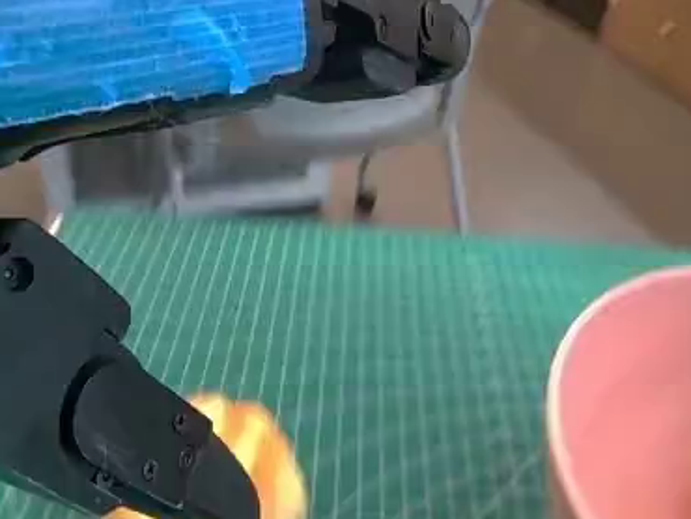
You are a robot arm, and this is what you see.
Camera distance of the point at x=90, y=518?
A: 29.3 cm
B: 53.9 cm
A

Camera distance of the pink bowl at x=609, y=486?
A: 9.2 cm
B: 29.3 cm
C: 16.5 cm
B

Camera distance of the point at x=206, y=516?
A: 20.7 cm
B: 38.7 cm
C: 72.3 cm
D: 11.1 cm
D

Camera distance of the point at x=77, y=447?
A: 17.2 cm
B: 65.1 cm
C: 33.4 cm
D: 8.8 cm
D

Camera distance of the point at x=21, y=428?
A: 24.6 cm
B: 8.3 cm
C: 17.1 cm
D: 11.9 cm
B

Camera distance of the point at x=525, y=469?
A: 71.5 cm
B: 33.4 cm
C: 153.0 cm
B

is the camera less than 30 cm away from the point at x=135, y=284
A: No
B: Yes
A

